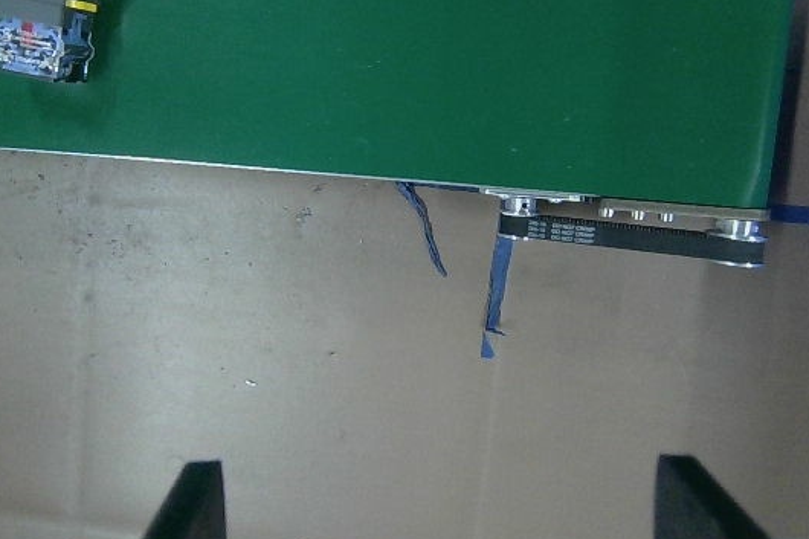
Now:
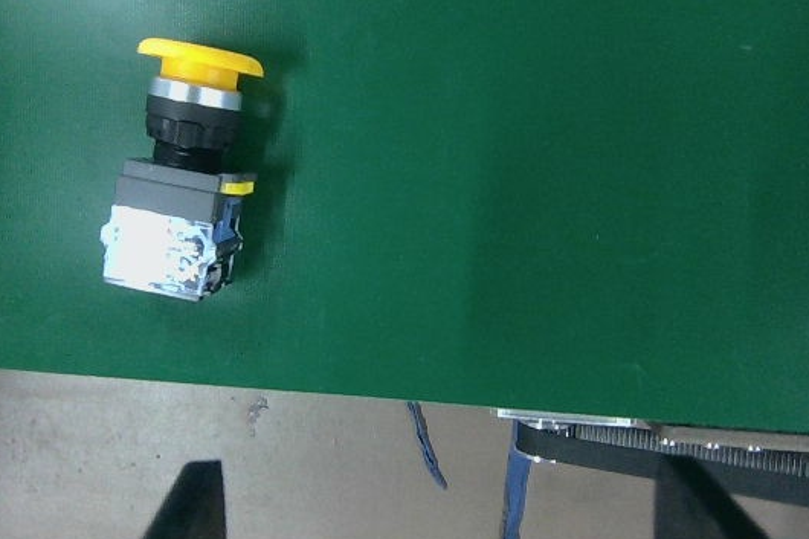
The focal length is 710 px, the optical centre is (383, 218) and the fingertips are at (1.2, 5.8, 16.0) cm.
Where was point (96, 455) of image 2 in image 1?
[178, 252]
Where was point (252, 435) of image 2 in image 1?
[299, 236]
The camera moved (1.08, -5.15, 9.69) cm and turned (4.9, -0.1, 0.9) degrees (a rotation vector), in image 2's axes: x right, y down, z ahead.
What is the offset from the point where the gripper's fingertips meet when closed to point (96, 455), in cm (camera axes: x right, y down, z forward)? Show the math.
Same point in image 1: (178, 252)
Lens distortion: small
With the camera's turn undone = (178, 252) rotated by (-4.9, 0.1, -0.9) degrees = (179, 316)
Disparity in y = 316 − 455 = -139 px
Pixels from centre = 316 − 218 = 98 px
Depth = (focal length × move down − pixels from centre × move ahead) ÷ disparity = (710 × (-5.15) − 98 × 9.69) ÷ (-139) = (-3656.5 − 949.62) ÷ (-139) = -4606.12 ÷ (-139) = 33.1 cm
Right of the camera = (x − centre x) × depth ÷ focal length = (96 − 383) × 33.1 ÷ 710 = -13.4 cm
Down from the camera = (y − centre y) × depth ÷ focal length = (455 − 218) × 33.1 ÷ 710 = 11.0 cm
Offset = (right, down, depth) − fingertips = (-13.4, 11.0, 33.1) − (1.2, 5.8, 16.0) = (-14.6, 5.2, 17.1) cm
Between the fingers? no
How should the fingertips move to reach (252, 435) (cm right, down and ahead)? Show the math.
Same point in image 1: (299, 236)
Lens distortion: small
With the camera's turn undone = (299, 236) rotated by (-4.9, 0.1, -0.9) degrees = (301, 298)
Disparity in y = 298 − 435 = -137 px
Pixels from centre = 298 − 218 = 80 px
Depth = (focal length × move down − pixels from centre × move ahead) ÷ disparity = (710 × (-5.15) − 80 × 9.69) ÷ (-137) = (-3656.5 − 775.2) ÷ (-137) = -4431.7 ÷ (-137) = 32.3 cm
Right of the camera = (x − centre x) × depth ÷ focal length = (252 − 383) × 32.3 ÷ 710 = -6.0 cm
Down from the camera = (y − centre y) × depth ÷ focal length = (435 − 218) × 32.3 ÷ 710 = 9.9 cm
Offset = (right, down, depth) − fingertips = (-6.0, 9.9, 32.3) − (1.2, 5.8, 16.0) = (-7.2, 4.1, 16.3) cm
Between the fingers? no
